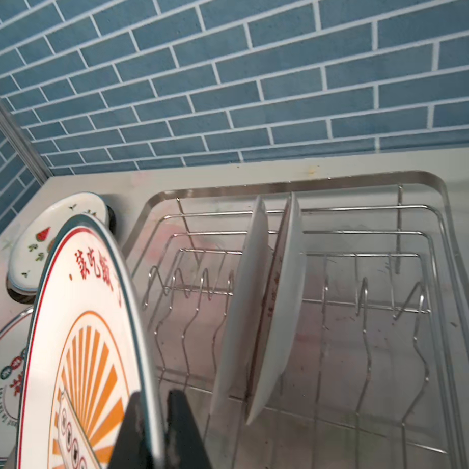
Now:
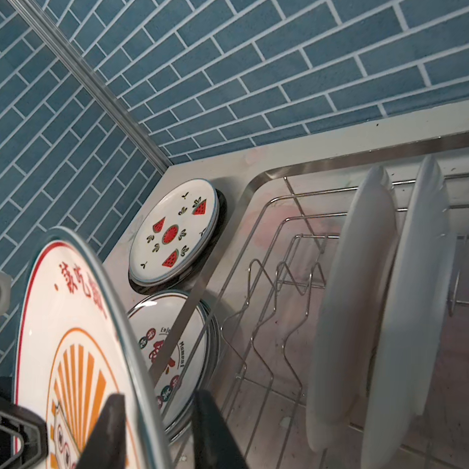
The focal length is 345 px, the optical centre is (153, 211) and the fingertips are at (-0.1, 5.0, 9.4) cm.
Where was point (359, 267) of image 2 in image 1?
[252, 273]
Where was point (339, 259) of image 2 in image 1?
[243, 267]
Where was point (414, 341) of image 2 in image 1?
[284, 328]
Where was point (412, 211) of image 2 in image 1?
[289, 233]
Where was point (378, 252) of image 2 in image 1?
[260, 263]
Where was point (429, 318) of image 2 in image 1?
[293, 311]
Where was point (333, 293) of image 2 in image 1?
[239, 292]
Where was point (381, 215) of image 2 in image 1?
[263, 235]
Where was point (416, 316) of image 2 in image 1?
[287, 310]
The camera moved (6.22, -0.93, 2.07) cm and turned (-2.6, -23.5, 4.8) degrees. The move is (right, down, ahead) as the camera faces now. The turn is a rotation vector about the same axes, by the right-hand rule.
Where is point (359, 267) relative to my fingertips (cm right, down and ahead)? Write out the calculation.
Same point in image 1: (252, 273)
Lens distortion: small
With the camera's turn undone = (252, 273) rotated by (2.6, 23.5, -4.8) degrees = (442, 253)
Disparity in x = 442 - 359 = 83 px
Pixels from centre = 442 - 153 = 289 px
Depth = (focal length * move right - pixels from centre * move ahead) / disparity = (345 * 6.22 - 289 * 2.07) / 83 = (2145.9 - 598.23) / 83 = 1547.67 / 83 = 18.6 cm
Right of the camera: about 11.0 cm
Down from the camera: about 2.8 cm
From the fingertips = (right, down, depth) - fingertips = (11.0, 2.8, 18.6) - (-0.1, 5.0, 9.4) = (11.1, -2.2, 9.2) cm
Would the fingertips close on that exact spot? no
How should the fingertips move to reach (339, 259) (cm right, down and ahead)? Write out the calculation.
Same point in image 1: (243, 267)
Lens distortion: small
With the camera's turn undone = (243, 267) rotated by (2.6, 23.5, -4.8) degrees = (427, 246)
Disparity in x = 427 - 339 = 88 px
Pixels from centre = 427 - 153 = 274 px
Depth = (focal length * move right - pixels from centre * move ahead) / disparity = (345 * 6.22 - 274 * 2.07) / 88 = (2145.9 - 567.18) / 88 = 1578.72 / 88 = 17.9 cm
Right of the camera: about 9.6 cm
Down from the camera: about 2.3 cm
From the fingertips = (right, down, depth) - fingertips = (9.6, 2.3, 17.9) - (-0.1, 5.0, 9.4) = (9.7, -2.7, 8.5) cm
Would the fingertips close on that exact spot? no
